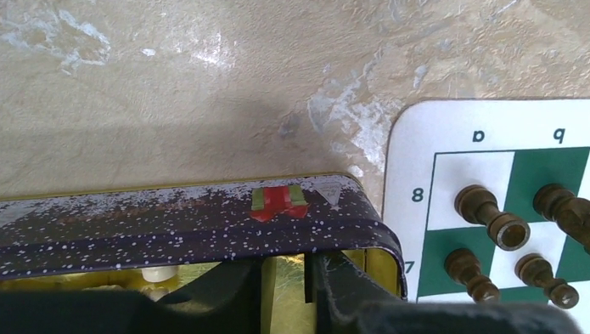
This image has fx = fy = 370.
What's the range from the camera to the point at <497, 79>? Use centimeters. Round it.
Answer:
around 14cm
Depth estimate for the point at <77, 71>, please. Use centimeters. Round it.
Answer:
around 13cm
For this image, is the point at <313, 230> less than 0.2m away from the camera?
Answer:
yes
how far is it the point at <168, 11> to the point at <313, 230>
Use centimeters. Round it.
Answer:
around 9cm
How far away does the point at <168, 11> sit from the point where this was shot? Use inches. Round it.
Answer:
around 5in
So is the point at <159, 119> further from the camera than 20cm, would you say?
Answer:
no
